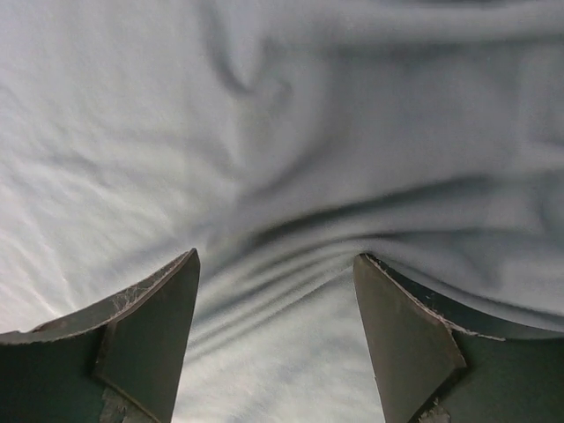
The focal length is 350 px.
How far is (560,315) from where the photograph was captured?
134 millimetres

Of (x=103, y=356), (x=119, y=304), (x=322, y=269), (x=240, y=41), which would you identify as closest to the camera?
(x=103, y=356)

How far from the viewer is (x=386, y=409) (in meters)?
0.109

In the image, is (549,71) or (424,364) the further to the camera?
(549,71)

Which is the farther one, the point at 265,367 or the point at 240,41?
the point at 265,367

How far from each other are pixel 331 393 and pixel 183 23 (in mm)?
195

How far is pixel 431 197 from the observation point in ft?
0.443

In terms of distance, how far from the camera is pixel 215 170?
0.164 meters

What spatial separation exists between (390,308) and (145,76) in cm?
14.5

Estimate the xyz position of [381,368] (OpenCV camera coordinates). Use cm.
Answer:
(3.3, 5.2, 11.3)

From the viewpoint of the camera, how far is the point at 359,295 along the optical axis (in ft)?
0.469

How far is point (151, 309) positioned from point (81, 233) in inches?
5.65

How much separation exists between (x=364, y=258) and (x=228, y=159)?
75 millimetres

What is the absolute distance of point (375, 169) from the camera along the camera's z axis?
0.139 m

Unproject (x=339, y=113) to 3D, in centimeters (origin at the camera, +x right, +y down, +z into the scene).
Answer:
(2.3, -3.9, 13.6)

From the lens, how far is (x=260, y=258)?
17.1cm

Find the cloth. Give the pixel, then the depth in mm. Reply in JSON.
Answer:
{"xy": [282, 115], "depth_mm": 144}

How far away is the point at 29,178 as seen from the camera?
0.209 metres
